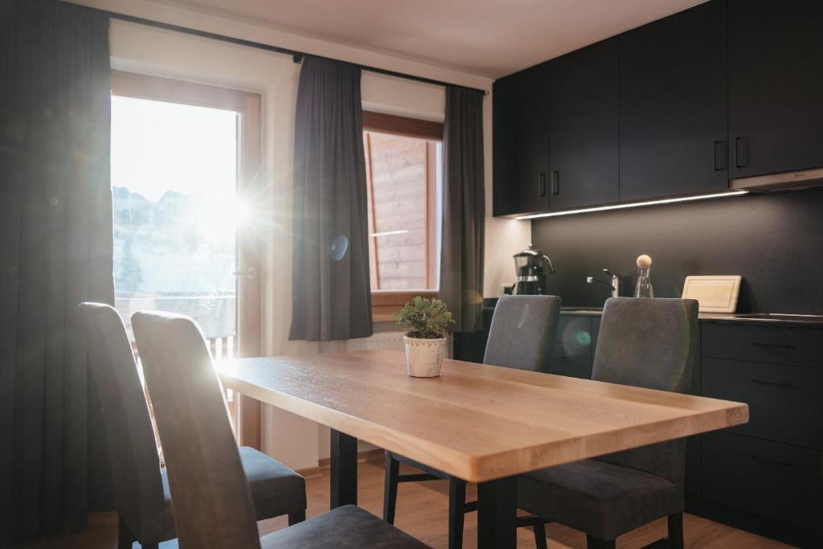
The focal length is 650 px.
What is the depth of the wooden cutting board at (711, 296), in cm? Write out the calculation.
Opposite edges: (681, 294), (738, 294)
Physical span ≈ 29.8 cm
Apparent span = 738 - 681 = 57 px
Distance = focal length × physical span / apparent span = 650 × 29.8 / 57 = 339.8 cm
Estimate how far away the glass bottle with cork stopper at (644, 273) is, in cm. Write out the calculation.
Opposite edges: (644, 254), (644, 297)
Physical span ≈ 24.7 cm
Apparent span = 297 - 254 = 43 px
Distance = focal length × physical span / apparent span = 650 × 24.7 / 43 = 373.4 cm
